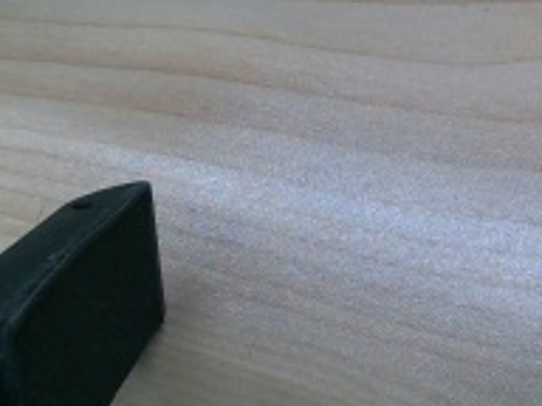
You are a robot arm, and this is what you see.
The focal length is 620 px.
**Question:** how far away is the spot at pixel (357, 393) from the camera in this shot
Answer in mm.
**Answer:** 123 millimetres.

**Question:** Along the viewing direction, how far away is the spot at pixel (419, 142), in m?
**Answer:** 0.145 metres.

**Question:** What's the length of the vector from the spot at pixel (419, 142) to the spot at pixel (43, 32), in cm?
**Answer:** 10.7 centimetres.

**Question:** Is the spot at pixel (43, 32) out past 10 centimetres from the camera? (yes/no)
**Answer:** Yes.

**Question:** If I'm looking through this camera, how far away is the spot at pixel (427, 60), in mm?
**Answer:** 155 millimetres.

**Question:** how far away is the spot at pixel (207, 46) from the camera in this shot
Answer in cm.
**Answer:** 16.7 centimetres.

